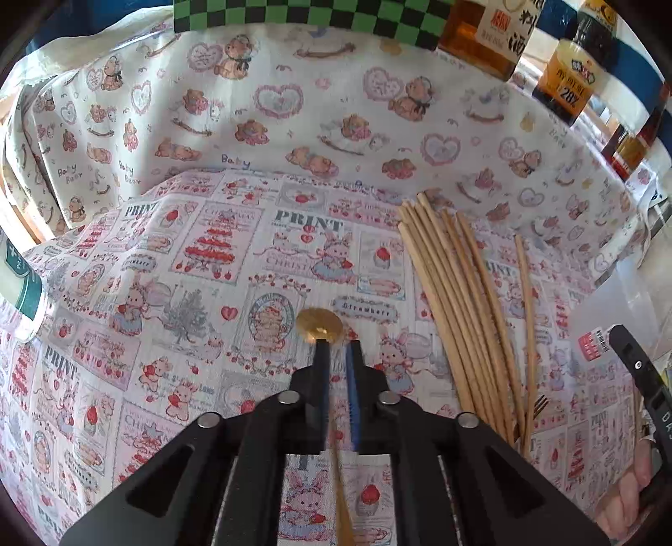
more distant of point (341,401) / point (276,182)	Point (276,182)
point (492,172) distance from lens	194 millimetres
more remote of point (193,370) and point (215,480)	Point (193,370)
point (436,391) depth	143 millimetres
